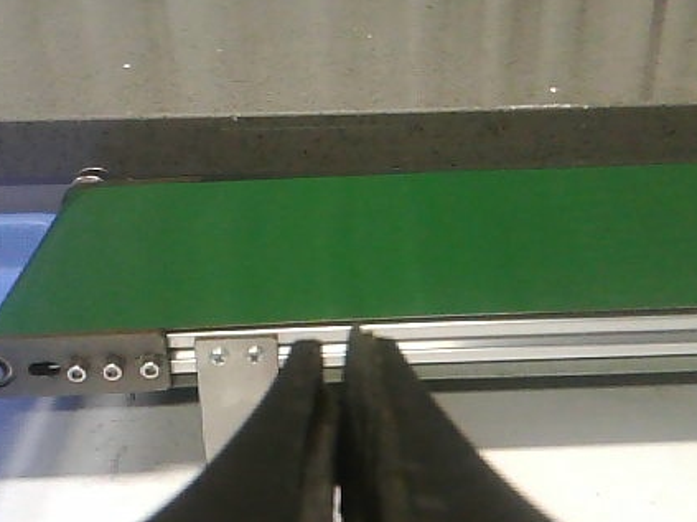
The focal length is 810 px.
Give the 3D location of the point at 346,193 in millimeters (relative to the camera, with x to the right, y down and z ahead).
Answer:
(-1, -38, 447)

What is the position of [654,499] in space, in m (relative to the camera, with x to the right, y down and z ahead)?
(0.128, 0.100, 0.348)

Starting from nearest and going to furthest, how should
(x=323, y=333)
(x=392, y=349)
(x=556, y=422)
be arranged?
1. (x=392, y=349)
2. (x=323, y=333)
3. (x=556, y=422)

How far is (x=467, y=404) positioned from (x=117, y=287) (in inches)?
6.91

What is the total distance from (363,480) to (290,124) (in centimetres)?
42.0

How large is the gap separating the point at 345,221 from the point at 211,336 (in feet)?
0.37

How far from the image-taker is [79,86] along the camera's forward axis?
54.9 centimetres

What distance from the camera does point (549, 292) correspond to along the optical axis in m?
0.35

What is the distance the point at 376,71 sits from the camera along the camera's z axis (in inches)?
22.69

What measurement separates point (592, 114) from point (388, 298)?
0.751ft

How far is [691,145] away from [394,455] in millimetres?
492

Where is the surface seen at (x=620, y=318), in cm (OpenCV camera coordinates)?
(11.3, 2.4, 34.0)

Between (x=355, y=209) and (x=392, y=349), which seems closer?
(x=392, y=349)

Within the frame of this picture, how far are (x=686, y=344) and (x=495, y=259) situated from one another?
8.9 centimetres

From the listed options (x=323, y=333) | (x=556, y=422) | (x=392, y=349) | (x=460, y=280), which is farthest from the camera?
(x=556, y=422)

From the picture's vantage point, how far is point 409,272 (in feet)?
1.22

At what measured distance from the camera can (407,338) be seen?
13.31 inches

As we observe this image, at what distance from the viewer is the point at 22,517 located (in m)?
0.34

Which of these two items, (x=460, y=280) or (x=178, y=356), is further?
(x=460, y=280)

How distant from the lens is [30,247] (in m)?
0.51

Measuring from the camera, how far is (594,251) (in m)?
0.39

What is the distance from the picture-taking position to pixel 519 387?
41.0cm

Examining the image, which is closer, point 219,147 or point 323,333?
point 323,333
